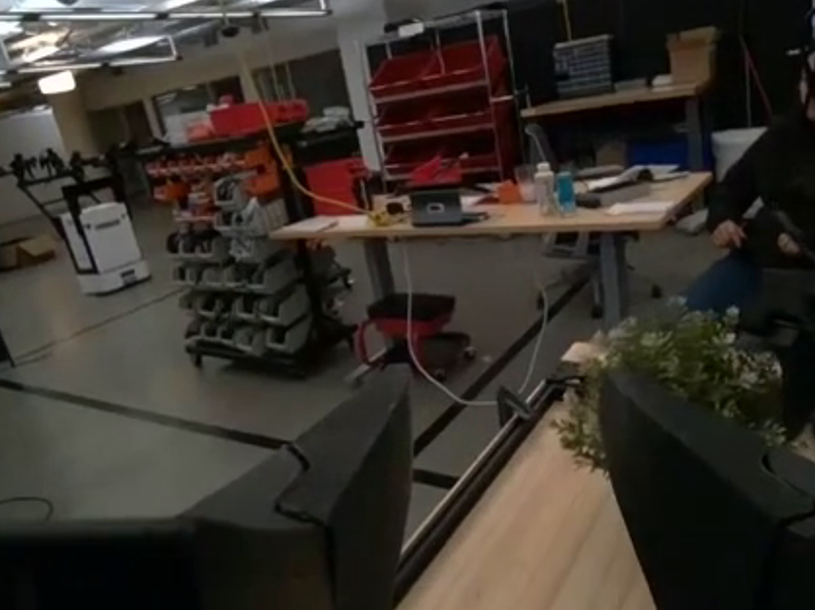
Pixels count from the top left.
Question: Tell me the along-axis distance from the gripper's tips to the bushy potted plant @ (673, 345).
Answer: 37.8 cm

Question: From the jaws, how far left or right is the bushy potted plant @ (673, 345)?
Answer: 17.2 cm to the right

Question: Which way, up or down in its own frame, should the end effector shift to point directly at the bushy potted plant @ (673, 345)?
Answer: down

